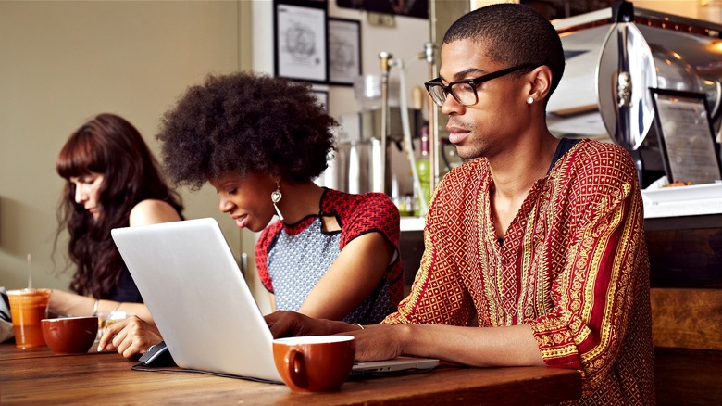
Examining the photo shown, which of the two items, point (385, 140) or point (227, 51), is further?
point (227, 51)

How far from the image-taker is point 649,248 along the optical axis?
2109 mm

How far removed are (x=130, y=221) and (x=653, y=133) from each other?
1528mm

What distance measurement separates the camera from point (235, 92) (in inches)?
76.7

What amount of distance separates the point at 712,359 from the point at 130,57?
2844 mm

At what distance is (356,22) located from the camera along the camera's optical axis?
438 cm

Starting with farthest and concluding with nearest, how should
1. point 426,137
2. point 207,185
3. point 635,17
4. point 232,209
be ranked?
point 207,185 > point 426,137 > point 635,17 > point 232,209

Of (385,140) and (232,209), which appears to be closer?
(232,209)

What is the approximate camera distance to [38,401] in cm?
96

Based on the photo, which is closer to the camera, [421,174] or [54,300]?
[54,300]

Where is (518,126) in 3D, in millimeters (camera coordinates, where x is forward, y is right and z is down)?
(1503, 274, -133)

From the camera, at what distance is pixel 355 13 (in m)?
4.38

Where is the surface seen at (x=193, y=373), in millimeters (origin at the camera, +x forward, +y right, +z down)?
(1205, -233, 236)

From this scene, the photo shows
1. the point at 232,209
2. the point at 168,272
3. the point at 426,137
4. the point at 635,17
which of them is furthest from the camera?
the point at 426,137

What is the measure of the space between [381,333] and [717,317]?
1.04 m

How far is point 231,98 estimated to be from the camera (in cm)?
192

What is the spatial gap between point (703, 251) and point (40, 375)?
1.45 meters

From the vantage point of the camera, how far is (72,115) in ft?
12.2

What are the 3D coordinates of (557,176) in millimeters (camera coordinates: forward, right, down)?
(1428, 324, -43)

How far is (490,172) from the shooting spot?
1.60m

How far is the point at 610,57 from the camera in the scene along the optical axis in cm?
240

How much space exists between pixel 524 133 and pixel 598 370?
0.46 m

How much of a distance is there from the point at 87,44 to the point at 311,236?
2150mm
